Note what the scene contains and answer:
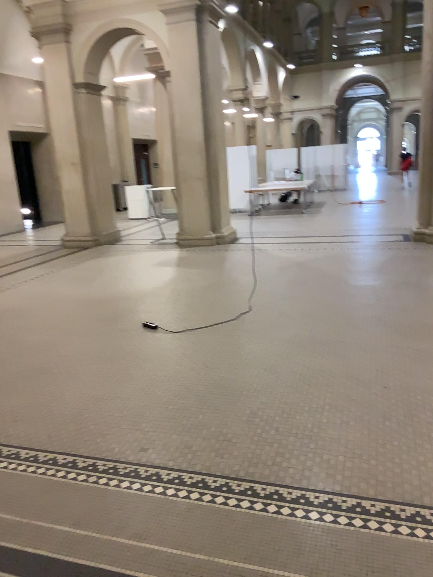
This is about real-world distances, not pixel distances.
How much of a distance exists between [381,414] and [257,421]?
29.3 inches

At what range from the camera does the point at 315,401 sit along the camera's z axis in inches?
121

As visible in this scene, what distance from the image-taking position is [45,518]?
2.20 meters

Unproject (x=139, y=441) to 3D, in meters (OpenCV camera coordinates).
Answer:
(-0.44, 0.92, 2.75)

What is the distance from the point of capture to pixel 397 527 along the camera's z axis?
79.1 inches

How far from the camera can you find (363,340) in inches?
158

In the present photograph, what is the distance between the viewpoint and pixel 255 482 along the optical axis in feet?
7.68

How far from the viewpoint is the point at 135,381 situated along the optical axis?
3545 mm

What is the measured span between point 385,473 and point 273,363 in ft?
4.76

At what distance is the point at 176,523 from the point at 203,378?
145 cm

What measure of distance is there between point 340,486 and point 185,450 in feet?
2.78

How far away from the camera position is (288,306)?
195 inches

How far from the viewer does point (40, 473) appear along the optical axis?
2.54m

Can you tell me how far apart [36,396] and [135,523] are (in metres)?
1.57

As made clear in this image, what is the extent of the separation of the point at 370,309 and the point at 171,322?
1966 millimetres

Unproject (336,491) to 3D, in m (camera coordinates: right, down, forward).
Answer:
(0.56, 0.98, 2.24)

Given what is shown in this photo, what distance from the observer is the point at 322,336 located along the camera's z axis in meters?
4.16

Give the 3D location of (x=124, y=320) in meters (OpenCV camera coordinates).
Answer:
(-0.94, 0.39, 4.91)
